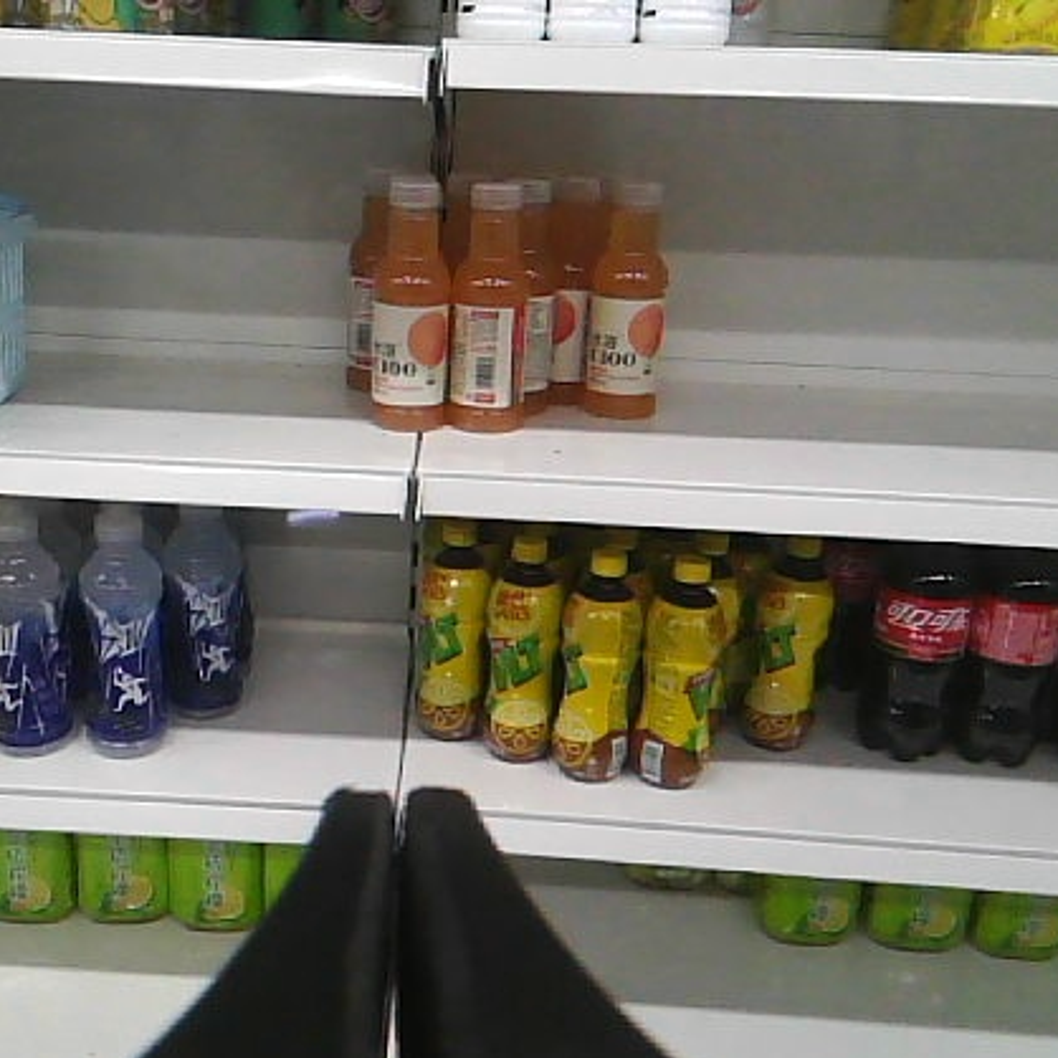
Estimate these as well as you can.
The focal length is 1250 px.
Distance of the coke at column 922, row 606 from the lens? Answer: Approximately 1057 mm.
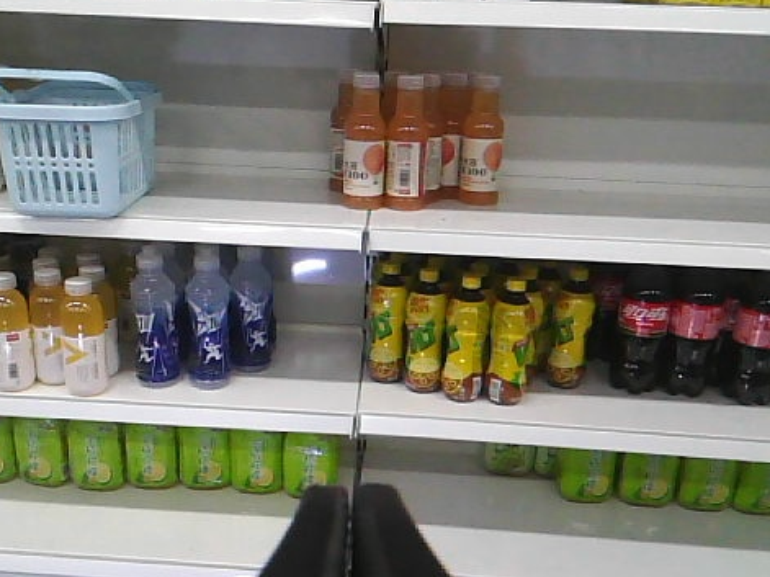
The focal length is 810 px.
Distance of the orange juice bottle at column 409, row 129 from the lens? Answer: Approximately 1202 mm.
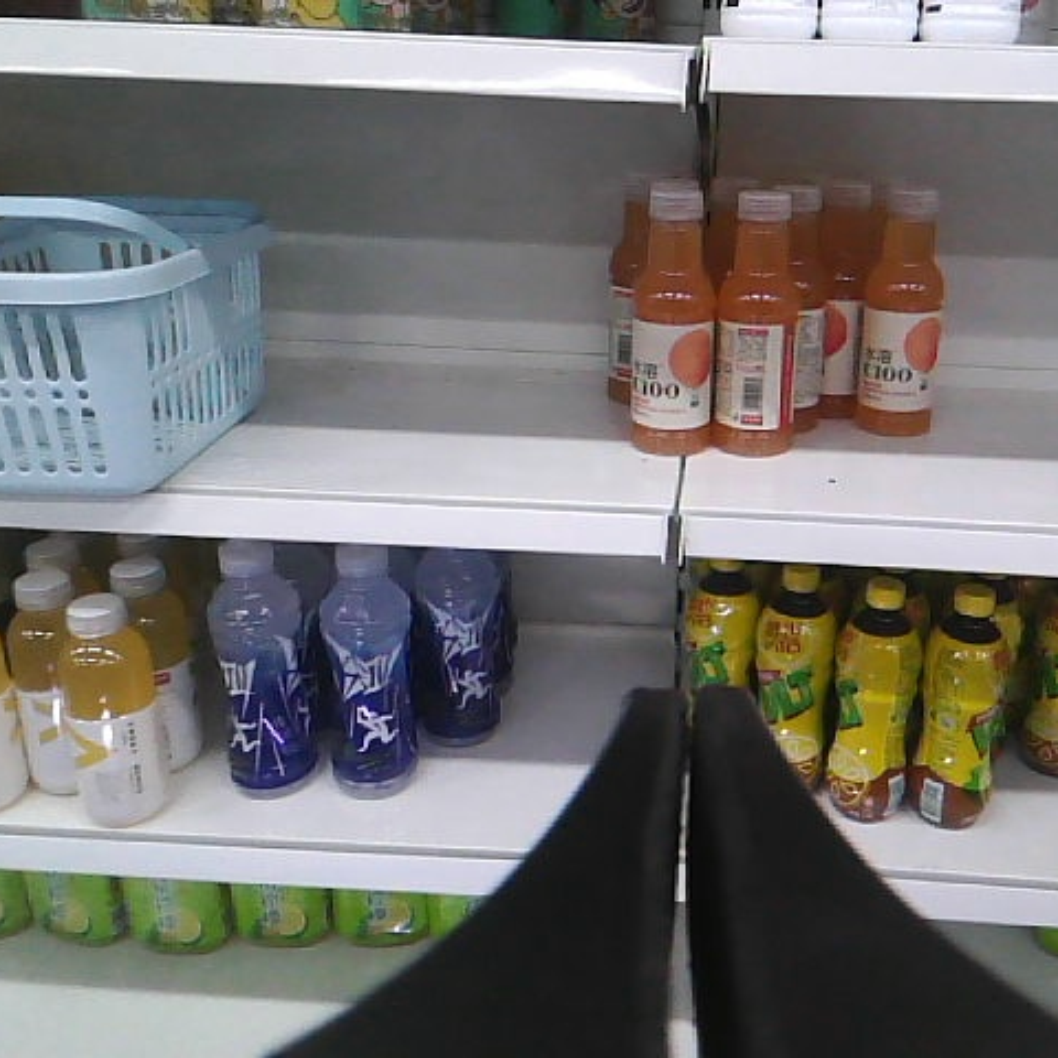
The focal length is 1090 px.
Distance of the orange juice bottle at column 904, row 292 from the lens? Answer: Approximately 867 mm.
